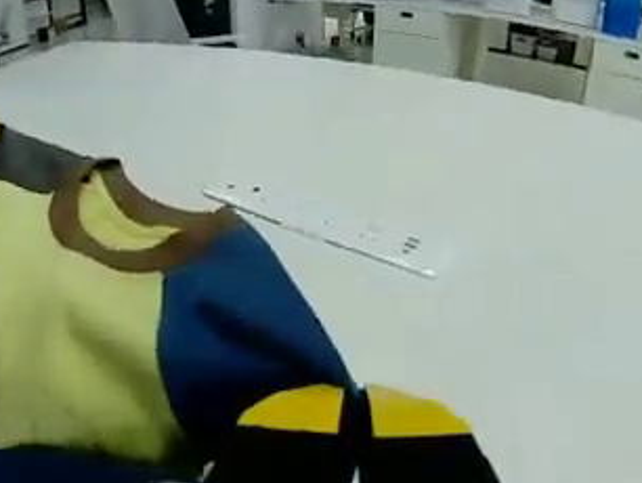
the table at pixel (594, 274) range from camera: 37 centimetres.
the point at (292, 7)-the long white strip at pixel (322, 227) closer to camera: The long white strip at pixel (322, 227).
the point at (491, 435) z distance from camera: 26 centimetres.
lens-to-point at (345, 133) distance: 65 centimetres.
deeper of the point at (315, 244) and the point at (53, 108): The point at (53, 108).
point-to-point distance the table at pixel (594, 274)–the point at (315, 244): 28 centimetres.
